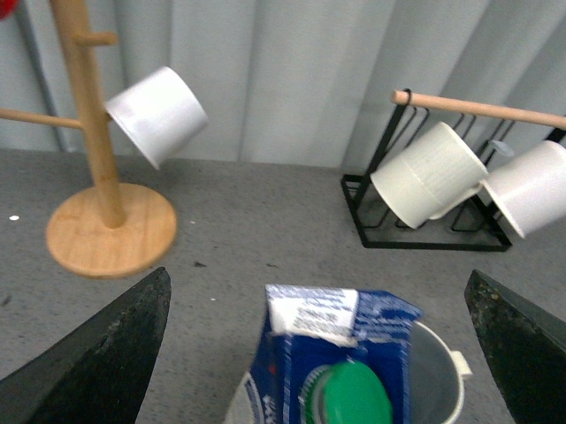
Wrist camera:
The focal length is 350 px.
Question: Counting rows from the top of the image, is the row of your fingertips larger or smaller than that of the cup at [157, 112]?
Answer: Larger

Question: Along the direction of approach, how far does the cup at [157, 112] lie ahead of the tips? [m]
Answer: 0.224 m

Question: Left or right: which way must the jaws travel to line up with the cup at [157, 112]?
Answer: Left

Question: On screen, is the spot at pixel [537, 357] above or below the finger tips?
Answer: Below

